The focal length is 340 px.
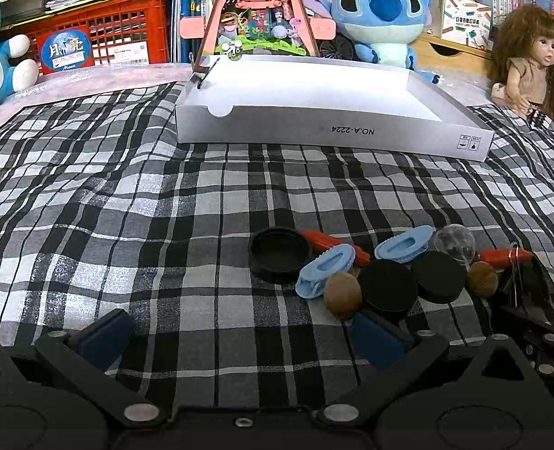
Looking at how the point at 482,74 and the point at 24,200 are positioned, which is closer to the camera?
the point at 24,200

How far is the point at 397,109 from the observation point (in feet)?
1.233

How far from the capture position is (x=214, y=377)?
0.127m

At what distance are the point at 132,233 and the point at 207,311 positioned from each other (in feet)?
0.243

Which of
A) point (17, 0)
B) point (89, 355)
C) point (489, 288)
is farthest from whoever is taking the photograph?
point (17, 0)

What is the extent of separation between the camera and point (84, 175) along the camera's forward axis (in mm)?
236

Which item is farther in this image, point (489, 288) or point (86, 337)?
point (489, 288)

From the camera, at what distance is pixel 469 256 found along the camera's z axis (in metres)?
0.183

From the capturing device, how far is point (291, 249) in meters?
0.182

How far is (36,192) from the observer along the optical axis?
0.209 m

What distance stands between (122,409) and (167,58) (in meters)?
0.562

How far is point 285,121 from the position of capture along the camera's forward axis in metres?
0.267

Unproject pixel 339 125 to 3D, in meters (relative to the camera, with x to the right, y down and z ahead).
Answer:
(0.053, -0.082, 0.270)

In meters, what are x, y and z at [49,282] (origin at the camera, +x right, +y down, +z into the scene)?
(-0.116, 0.029, 0.145)

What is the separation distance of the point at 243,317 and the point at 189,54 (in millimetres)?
502

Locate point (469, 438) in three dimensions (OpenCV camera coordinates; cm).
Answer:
(3.7, 3.9, 4.6)

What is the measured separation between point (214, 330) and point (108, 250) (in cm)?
8.0

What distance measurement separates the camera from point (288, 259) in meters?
0.177

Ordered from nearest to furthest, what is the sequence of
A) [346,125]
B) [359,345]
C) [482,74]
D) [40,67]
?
[359,345] → [346,125] → [40,67] → [482,74]

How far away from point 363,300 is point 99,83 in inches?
18.07

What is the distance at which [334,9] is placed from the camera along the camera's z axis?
0.429m

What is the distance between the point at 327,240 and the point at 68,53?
56.8 centimetres

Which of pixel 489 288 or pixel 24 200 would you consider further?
pixel 24 200
